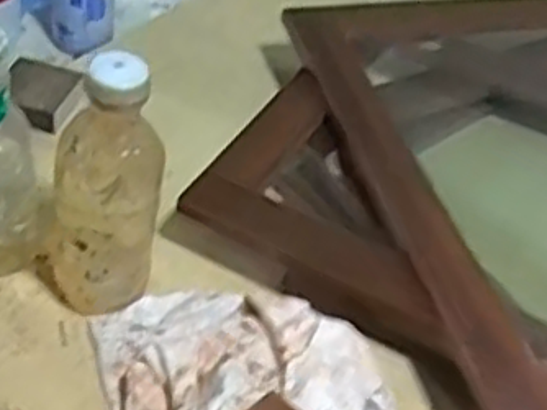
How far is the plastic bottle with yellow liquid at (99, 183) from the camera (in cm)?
66.3
